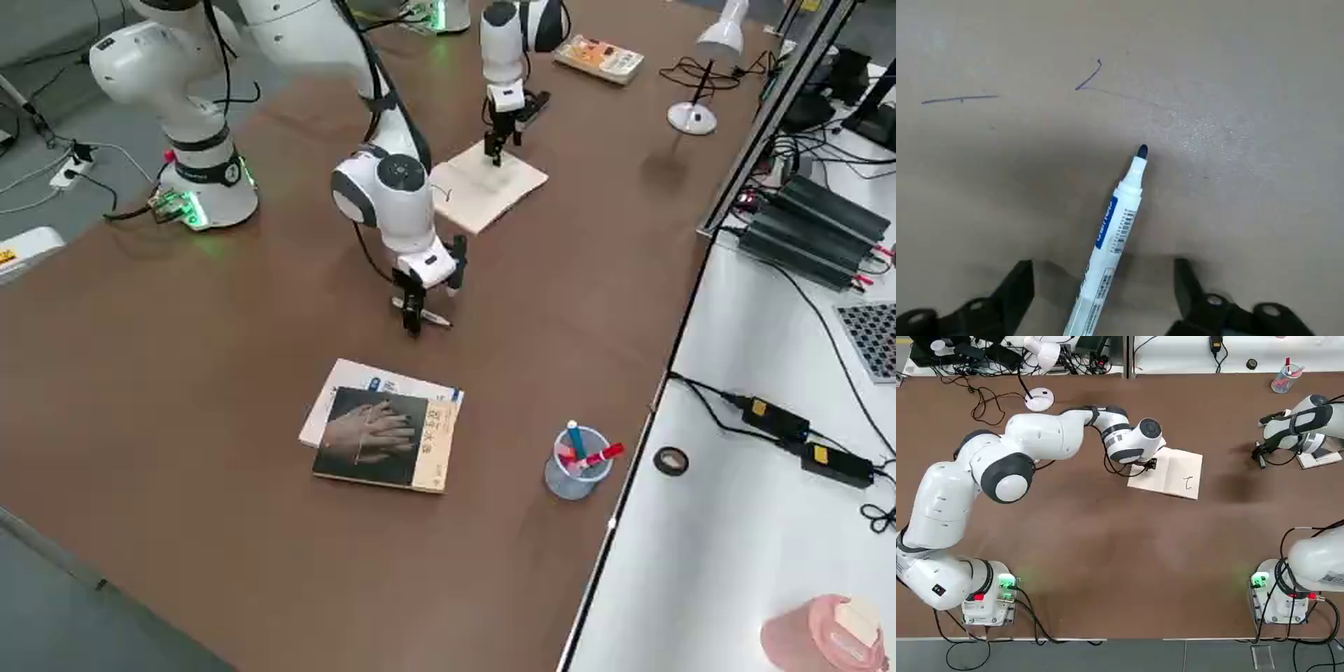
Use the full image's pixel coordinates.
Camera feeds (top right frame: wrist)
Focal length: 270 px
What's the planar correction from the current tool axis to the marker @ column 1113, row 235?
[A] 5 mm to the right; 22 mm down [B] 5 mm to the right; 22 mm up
B
